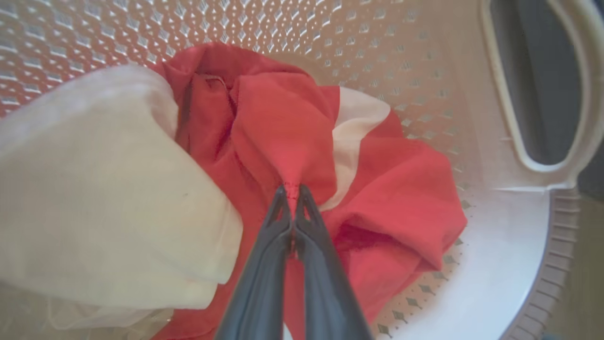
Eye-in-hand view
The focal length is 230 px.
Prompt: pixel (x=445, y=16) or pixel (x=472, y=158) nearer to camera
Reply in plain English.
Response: Between pixel (x=472, y=158) and pixel (x=445, y=16), the nearer to the camera turns out to be pixel (x=445, y=16).

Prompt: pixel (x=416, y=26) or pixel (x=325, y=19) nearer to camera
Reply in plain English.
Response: Between pixel (x=325, y=19) and pixel (x=416, y=26), the nearer to the camera turns out to be pixel (x=416, y=26).

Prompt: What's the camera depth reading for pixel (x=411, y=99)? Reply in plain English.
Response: The range from the camera to pixel (x=411, y=99) is 150 millimeters.

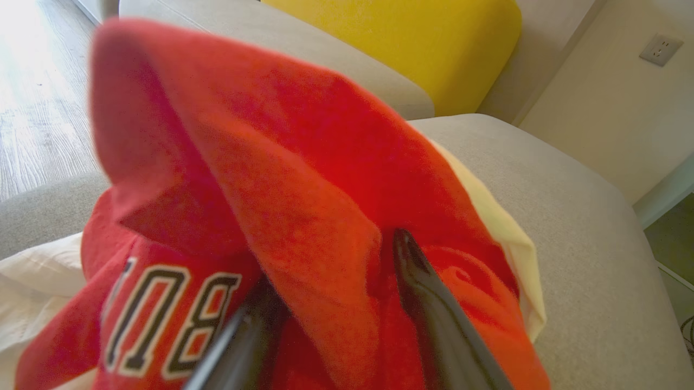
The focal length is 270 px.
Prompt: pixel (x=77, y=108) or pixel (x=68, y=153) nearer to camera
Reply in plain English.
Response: Between pixel (x=68, y=153) and pixel (x=77, y=108), the nearer to the camera turns out to be pixel (x=68, y=153).

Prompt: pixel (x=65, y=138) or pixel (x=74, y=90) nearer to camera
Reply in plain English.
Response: Between pixel (x=74, y=90) and pixel (x=65, y=138), the nearer to the camera turns out to be pixel (x=65, y=138).

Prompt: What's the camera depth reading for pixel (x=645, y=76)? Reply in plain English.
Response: The range from the camera to pixel (x=645, y=76) is 774 millimeters.

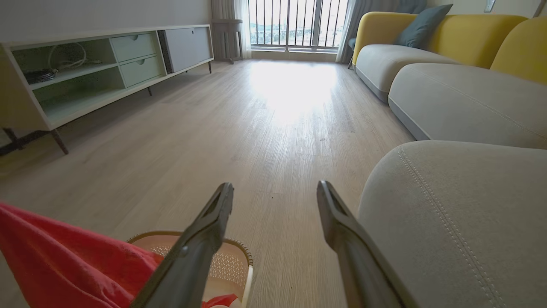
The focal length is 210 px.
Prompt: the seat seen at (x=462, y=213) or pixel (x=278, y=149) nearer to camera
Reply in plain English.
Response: Between pixel (x=278, y=149) and the seat seen at (x=462, y=213), the nearer to the camera turns out to be the seat seen at (x=462, y=213).

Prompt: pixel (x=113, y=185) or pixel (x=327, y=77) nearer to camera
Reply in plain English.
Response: Between pixel (x=327, y=77) and pixel (x=113, y=185), the nearer to the camera turns out to be pixel (x=113, y=185).

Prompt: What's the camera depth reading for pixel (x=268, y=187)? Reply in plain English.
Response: The range from the camera to pixel (x=268, y=187) is 840 millimeters.

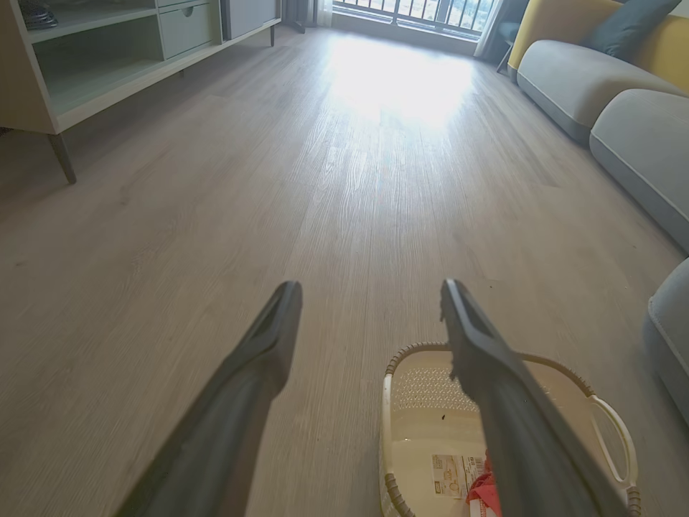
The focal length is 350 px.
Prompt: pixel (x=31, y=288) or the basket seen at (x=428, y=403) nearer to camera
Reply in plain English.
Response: Between the basket seen at (x=428, y=403) and pixel (x=31, y=288), the nearer to the camera turns out to be the basket seen at (x=428, y=403).

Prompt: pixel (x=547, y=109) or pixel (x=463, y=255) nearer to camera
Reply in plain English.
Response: Between pixel (x=463, y=255) and pixel (x=547, y=109), the nearer to the camera turns out to be pixel (x=463, y=255).

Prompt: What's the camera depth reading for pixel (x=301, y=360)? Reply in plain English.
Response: The range from the camera to pixel (x=301, y=360) is 634 millimeters.

